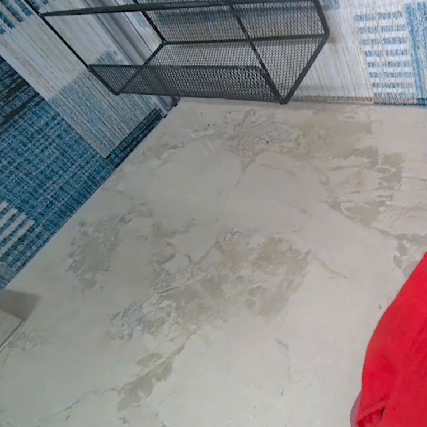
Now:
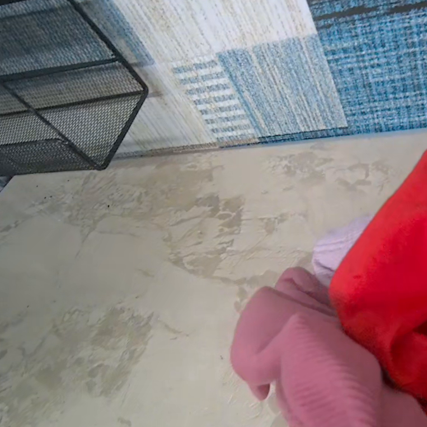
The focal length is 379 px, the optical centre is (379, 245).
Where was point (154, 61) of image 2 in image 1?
[339, 6]
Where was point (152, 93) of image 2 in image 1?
[329, 38]
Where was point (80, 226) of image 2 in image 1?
[240, 156]
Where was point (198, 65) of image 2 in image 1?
[382, 15]
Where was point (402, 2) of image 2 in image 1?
out of view
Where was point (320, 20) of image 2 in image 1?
out of view
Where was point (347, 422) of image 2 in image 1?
moved
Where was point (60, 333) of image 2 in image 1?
[222, 250]
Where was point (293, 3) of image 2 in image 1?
out of view
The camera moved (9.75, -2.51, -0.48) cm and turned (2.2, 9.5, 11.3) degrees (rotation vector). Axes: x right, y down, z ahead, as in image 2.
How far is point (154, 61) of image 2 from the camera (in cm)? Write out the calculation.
Match in image 1: (339, 6)
Lens distortion: small, but non-square pixels can throw off triangulation
Depth by eye ≈ 45.7 cm
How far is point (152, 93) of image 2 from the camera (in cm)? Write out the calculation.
Match in image 1: (329, 38)
Lens distortion: small, but non-square pixels can throw off triangulation
Depth by eye ≈ 49.2 cm
